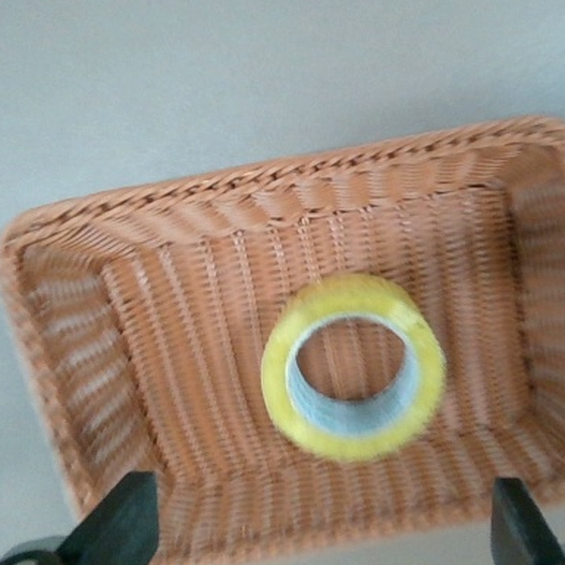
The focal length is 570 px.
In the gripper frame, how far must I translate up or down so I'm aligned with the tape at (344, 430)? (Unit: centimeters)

4.3 centimeters down

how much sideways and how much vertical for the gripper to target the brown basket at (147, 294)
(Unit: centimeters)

13.4 centimeters left and 4.3 centimeters up

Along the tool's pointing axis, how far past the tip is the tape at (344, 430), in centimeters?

19.9 centimeters

